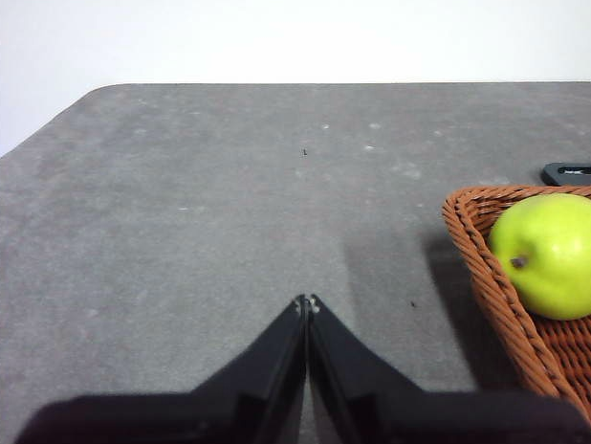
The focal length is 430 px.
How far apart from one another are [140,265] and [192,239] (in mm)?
46

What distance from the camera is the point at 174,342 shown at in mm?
271

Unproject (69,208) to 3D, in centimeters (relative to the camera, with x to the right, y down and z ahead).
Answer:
(-20.6, -1.3, 40.4)

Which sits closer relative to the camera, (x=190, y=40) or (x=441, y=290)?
(x=441, y=290)

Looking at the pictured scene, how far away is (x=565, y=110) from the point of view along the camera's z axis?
61.8cm

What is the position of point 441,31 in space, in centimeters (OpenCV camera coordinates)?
(23.2, -30.4, 68.9)

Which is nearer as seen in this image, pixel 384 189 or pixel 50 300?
pixel 50 300

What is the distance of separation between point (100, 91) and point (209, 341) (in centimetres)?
57.2

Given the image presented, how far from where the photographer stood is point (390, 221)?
15.03 inches

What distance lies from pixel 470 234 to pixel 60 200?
1.189ft

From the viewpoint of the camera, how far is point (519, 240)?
0.780 ft

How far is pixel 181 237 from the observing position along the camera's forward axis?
363 millimetres

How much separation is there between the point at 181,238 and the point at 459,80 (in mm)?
586

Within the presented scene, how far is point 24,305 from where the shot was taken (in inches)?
11.78

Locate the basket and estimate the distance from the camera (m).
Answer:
(491, 279), 0.218 m

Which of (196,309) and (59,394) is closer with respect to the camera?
(59,394)

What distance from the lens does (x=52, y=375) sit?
0.828ft

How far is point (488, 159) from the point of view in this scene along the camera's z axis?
0.485 metres
